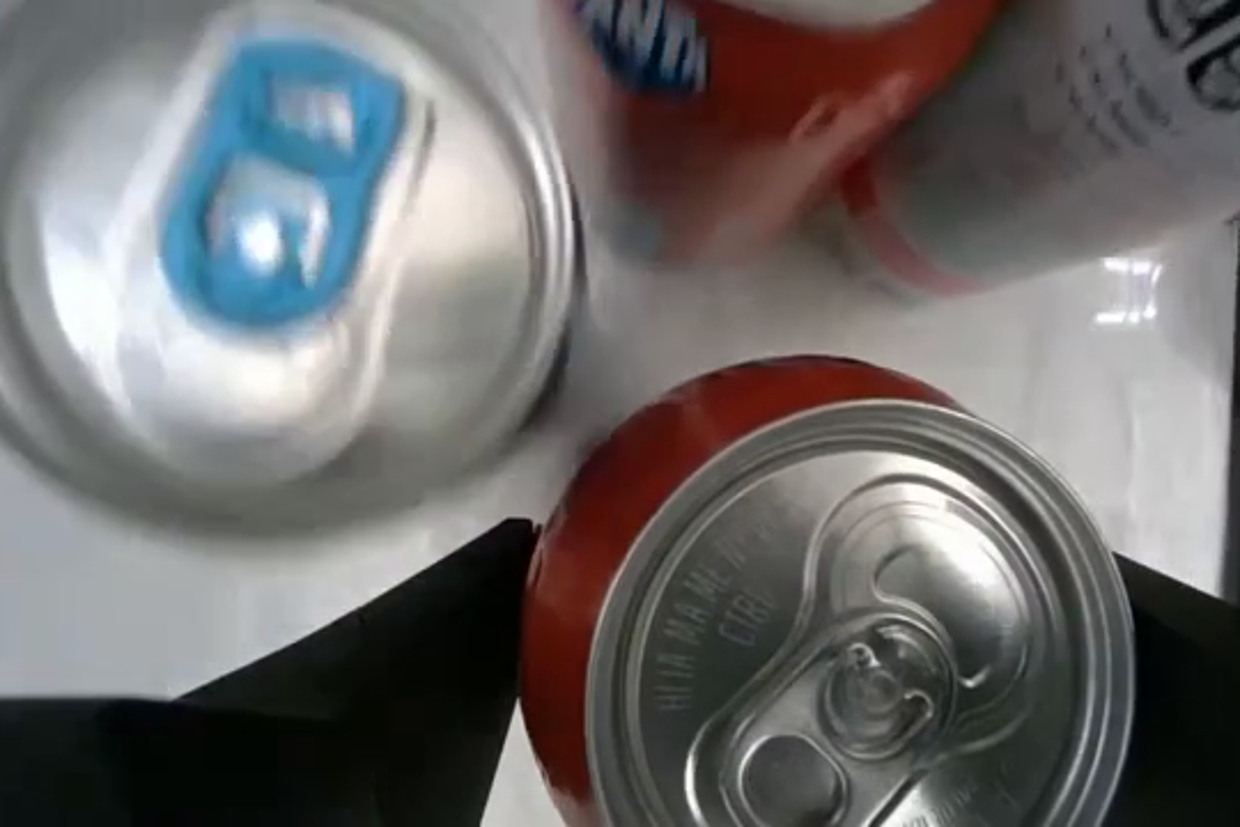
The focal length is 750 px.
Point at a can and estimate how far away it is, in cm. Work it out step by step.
Location: (827, 612)
Endpoints: (529, 591), (1121, 591)
Apparent size = 1121 - 529 = 592 px
Physical size ≈ 6.0 cm
Distance from the camera = focal length * physical size / apparent size = 750 * 6.0 / 592 = 7.6 cm
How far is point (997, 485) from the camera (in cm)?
7.2
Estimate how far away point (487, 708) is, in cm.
8.5
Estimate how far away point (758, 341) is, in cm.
20.2
